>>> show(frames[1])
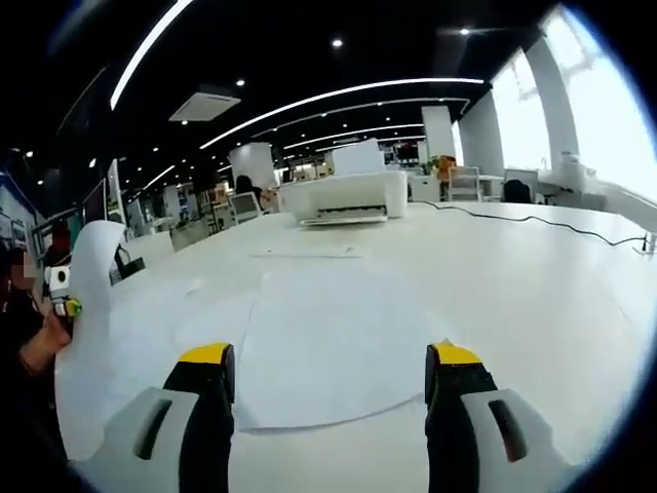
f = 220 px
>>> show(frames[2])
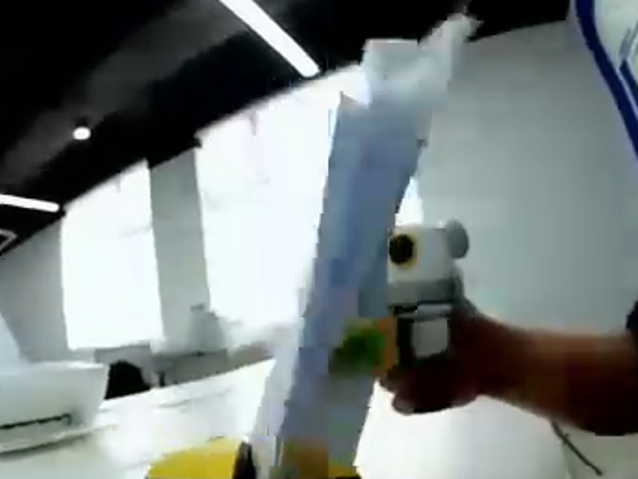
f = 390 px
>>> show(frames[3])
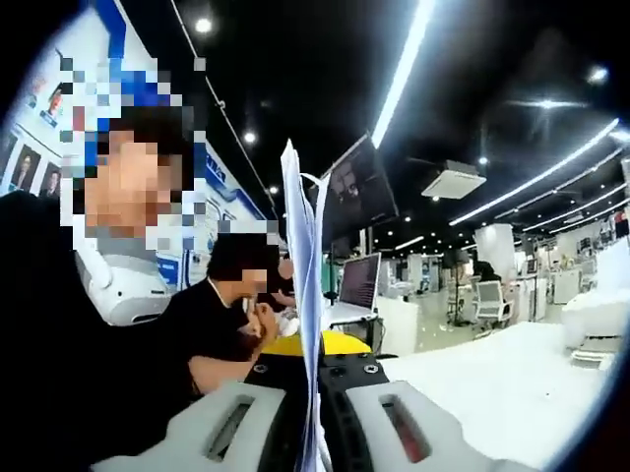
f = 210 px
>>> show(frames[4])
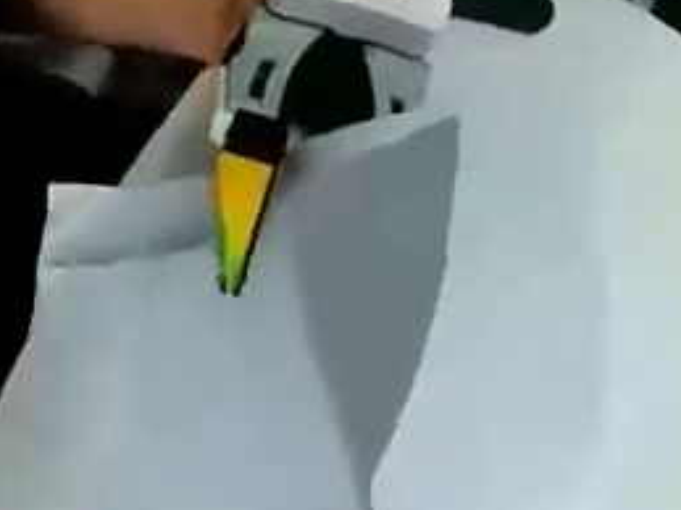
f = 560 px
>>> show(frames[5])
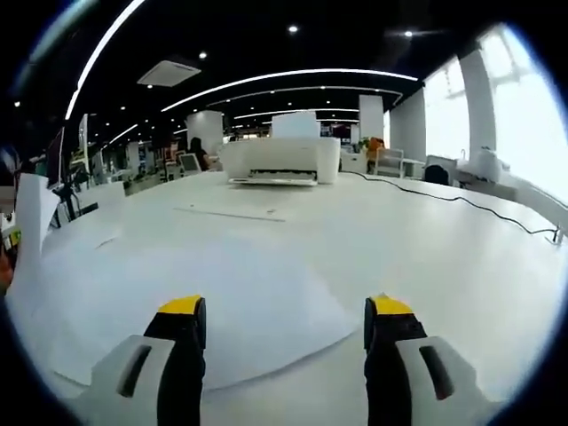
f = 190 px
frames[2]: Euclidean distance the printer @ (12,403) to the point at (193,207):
2.887 meters
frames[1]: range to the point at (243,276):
0.390 meters
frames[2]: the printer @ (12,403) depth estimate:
0.542 meters
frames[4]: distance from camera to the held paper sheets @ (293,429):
0.269 meters
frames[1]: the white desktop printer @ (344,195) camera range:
0.698 meters
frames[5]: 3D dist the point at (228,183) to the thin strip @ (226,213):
0.325 meters
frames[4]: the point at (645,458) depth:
0.277 meters
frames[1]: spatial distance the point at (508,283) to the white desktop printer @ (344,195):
0.565 meters
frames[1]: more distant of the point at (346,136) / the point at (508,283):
The point at (346,136)
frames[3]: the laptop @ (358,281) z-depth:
0.903 meters
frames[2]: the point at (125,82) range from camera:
2.794 meters
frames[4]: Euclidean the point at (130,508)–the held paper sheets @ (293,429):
0.095 meters
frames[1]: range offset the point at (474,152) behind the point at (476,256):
3.852 meters
